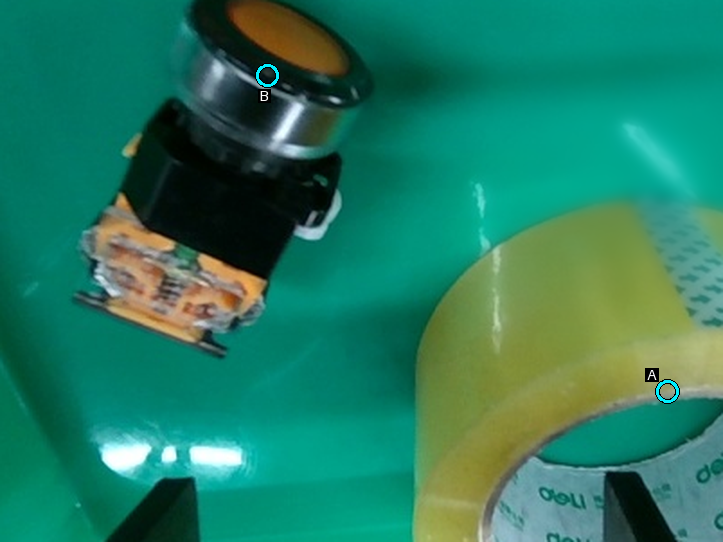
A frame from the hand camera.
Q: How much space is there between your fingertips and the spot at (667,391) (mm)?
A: approx 68 mm
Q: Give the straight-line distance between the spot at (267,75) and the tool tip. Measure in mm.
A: That's about 103 mm.
